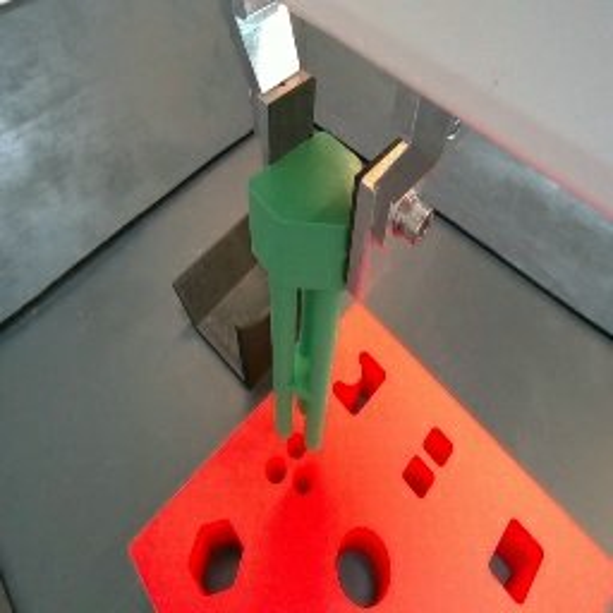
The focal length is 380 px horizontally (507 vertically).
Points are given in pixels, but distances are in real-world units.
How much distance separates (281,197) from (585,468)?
344mm

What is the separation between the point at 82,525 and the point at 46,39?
15.00 inches

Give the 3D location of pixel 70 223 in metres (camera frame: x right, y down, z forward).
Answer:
(-0.253, -0.071, 0.412)

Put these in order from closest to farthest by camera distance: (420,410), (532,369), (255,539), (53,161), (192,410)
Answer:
(255,539), (420,410), (192,410), (532,369), (53,161)

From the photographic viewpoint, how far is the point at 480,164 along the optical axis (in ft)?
1.451

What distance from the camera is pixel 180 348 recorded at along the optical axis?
0.375 meters

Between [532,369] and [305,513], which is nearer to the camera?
[305,513]

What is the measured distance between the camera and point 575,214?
15.64 inches

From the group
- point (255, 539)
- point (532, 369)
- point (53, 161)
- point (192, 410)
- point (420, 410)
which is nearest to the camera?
point (255, 539)

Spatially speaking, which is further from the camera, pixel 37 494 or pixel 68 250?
pixel 68 250

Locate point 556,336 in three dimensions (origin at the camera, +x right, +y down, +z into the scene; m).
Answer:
(0.267, 0.021, 0.385)

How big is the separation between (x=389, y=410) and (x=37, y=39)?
462 millimetres

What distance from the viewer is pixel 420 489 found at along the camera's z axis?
0.282m

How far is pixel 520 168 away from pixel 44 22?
1.777 feet

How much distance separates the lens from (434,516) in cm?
25.5

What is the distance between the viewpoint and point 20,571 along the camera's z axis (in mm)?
282

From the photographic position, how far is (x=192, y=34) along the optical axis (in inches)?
19.13

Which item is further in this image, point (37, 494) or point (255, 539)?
point (37, 494)

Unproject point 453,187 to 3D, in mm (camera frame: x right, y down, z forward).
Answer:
(188, -111, 455)

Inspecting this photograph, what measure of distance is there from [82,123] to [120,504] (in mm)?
317

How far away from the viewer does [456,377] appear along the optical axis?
0.362m

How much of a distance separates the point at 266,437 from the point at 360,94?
394 millimetres

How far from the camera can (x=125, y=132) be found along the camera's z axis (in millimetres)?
444
